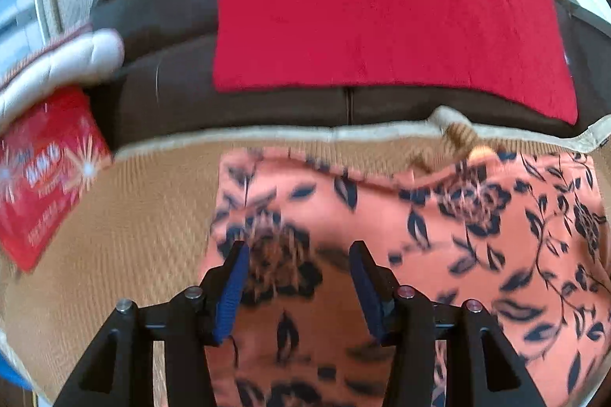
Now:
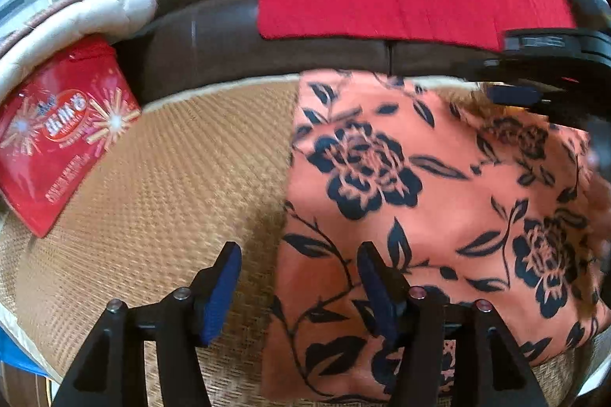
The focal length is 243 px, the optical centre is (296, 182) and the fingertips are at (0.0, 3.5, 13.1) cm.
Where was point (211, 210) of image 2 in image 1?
[153, 276]
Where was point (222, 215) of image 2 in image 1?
[160, 281]
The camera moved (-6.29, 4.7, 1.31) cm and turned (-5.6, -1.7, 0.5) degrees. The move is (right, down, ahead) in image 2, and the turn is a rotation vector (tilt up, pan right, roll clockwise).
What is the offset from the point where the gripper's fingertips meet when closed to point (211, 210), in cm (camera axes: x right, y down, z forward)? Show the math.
In image 1: (153, 276)
Lens distortion: too large to triangulate
Depth ≈ 18.4 cm
Right of the camera ≈ -6.9 cm
Down from the camera ≈ 2.3 cm
From the fingertips = (right, down, depth) − fingertips = (-6.9, 2.3, 18.4) − (0.0, 3.5, 13.1) = (-6.9, -1.2, 5.3) cm
Between the fingers? no
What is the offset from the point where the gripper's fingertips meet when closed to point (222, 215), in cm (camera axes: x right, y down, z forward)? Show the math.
In image 1: (160, 281)
Lens distortion: too large to triangulate
Depth ≈ 17.9 cm
Right of the camera ≈ -5.8 cm
Down from the camera ≈ 2.6 cm
From the fingertips = (right, down, depth) − fingertips = (-5.8, 2.6, 17.9) − (0.0, 3.5, 13.1) = (-5.8, -0.9, 4.8) cm
Between the fingers? no
